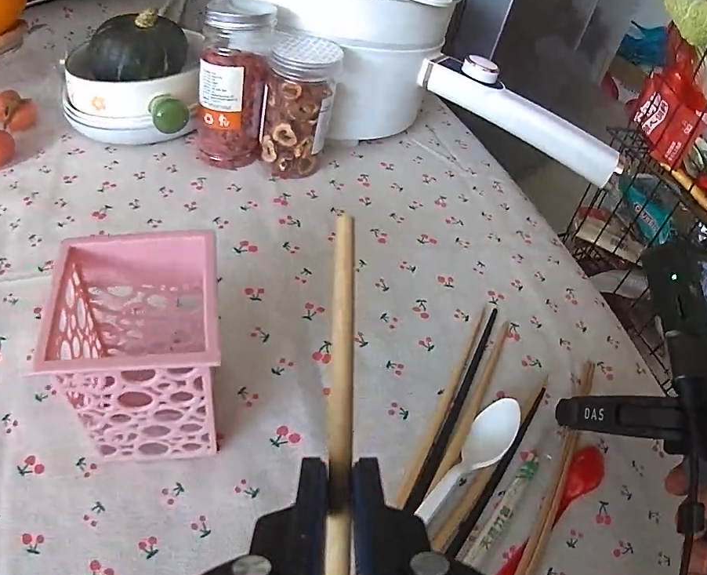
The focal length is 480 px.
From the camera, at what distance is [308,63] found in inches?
13.42

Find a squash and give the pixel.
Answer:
(135,63)

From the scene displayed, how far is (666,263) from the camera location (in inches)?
8.01

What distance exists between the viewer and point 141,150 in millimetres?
413

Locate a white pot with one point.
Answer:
(350,16)

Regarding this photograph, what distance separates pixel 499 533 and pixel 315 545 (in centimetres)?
20.9

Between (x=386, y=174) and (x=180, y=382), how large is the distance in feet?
1.078

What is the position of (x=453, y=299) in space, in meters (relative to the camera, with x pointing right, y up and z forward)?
(0.077, -0.008, 0.368)

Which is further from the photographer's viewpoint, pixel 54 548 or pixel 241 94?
pixel 241 94

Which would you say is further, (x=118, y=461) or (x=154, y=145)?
(x=154, y=145)

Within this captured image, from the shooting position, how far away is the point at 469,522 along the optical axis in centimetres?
24.3

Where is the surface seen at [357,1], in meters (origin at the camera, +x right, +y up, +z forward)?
(0.005, 0.239, 0.349)

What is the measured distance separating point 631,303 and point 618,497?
348 mm

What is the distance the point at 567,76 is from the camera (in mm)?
937

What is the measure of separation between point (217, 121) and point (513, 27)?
0.464m

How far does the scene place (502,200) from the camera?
480mm

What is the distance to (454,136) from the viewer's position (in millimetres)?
545

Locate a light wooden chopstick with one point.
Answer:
(342, 345)

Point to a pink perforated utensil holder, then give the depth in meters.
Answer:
(135, 336), 0.251 meters

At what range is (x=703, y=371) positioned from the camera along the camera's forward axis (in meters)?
0.170

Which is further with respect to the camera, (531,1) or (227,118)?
(531,1)
